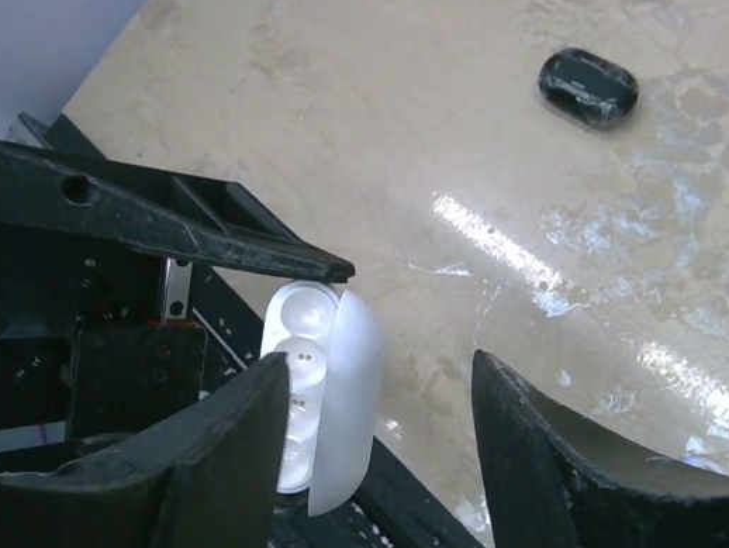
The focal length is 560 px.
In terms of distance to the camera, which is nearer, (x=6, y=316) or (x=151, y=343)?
(x=6, y=316)

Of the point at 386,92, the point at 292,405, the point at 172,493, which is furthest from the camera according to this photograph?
the point at 386,92

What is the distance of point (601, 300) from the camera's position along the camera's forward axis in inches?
13.09

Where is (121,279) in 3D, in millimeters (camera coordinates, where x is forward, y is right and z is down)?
(202, -87, 2)

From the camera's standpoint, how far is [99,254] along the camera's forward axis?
19.4 centimetres

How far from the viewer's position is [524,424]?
92mm

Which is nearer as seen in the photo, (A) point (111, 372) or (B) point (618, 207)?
(A) point (111, 372)

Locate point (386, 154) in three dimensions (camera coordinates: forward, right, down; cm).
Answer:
(42.8, 1.7, -9.1)

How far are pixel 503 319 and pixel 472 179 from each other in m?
0.104

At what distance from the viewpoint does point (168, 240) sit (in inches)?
6.33

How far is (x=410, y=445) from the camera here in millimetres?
355

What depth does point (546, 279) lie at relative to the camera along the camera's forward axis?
1.149 ft

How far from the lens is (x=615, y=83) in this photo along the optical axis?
34.4cm

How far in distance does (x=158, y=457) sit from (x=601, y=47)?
0.404m

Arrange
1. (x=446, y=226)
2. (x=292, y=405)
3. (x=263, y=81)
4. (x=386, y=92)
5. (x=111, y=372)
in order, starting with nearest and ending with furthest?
(x=292, y=405) < (x=111, y=372) < (x=446, y=226) < (x=386, y=92) < (x=263, y=81)

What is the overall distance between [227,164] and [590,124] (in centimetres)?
30.0

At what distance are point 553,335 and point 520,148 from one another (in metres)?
0.134

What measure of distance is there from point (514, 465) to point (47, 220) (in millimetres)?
139

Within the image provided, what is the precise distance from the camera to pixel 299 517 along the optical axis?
36.7 cm

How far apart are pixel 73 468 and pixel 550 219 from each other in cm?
33.4

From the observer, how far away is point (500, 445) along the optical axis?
112 mm

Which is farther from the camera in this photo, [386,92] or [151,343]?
[386,92]

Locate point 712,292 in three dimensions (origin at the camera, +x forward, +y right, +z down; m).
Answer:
(0.309, 0.200, 0.010)
